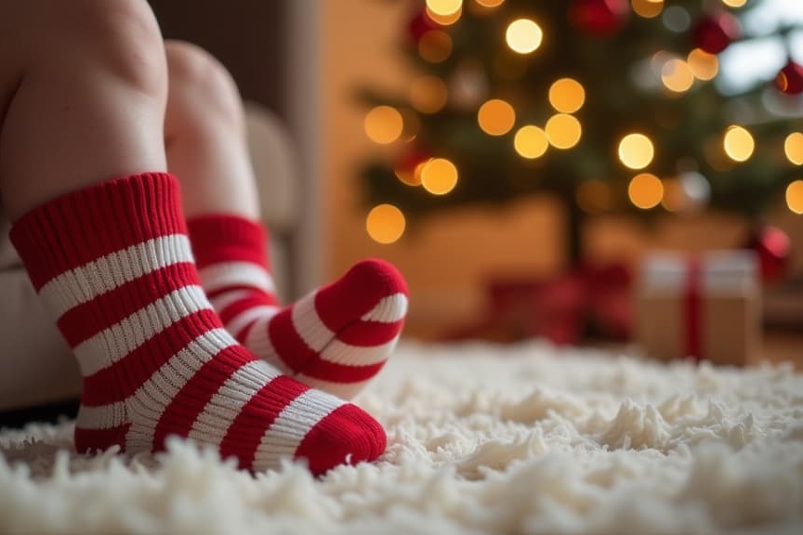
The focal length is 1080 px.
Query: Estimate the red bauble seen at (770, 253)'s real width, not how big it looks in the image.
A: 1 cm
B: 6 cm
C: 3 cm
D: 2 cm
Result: B
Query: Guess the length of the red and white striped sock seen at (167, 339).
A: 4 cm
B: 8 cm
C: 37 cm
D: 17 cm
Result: D
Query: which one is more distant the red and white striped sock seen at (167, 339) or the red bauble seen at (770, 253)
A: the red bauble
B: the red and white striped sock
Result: A
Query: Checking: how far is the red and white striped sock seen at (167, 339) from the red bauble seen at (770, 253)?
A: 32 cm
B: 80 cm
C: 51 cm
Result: B
